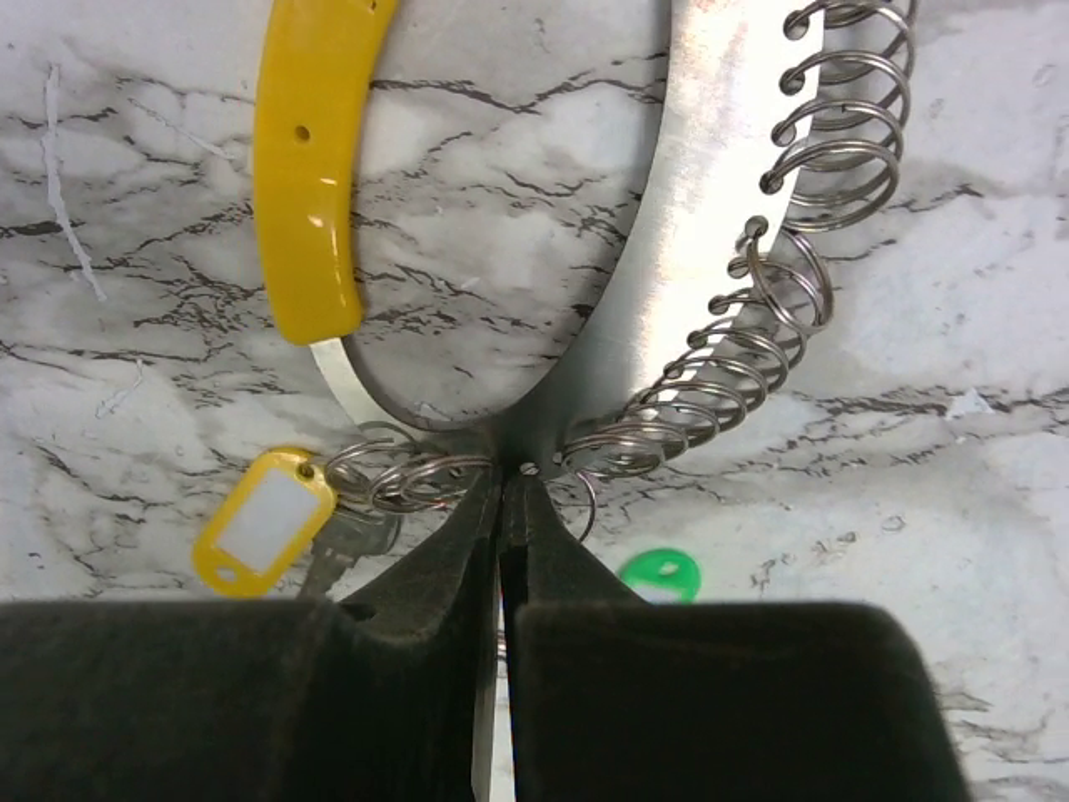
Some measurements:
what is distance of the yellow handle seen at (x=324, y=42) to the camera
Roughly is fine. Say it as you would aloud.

Ten centimetres.

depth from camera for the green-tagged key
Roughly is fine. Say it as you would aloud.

Eighteen centimetres.

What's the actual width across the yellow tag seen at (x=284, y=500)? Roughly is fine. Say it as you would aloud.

Two centimetres.

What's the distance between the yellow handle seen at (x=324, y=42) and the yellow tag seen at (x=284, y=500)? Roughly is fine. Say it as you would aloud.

Ten centimetres.

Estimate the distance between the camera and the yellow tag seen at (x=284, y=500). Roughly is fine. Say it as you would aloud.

Sixteen centimetres.

